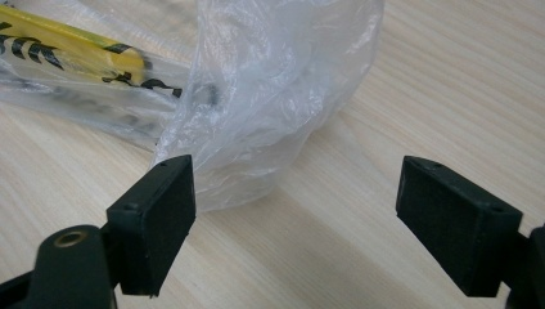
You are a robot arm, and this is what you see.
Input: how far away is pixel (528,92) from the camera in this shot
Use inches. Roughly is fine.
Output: 8 inches.
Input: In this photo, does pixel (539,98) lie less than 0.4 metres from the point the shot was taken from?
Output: Yes.
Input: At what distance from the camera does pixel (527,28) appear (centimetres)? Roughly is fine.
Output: 22 centimetres.
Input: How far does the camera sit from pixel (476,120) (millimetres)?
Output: 196 millimetres.
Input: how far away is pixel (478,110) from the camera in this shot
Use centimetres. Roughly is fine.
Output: 20 centimetres.
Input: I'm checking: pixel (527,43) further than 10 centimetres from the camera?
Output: Yes.
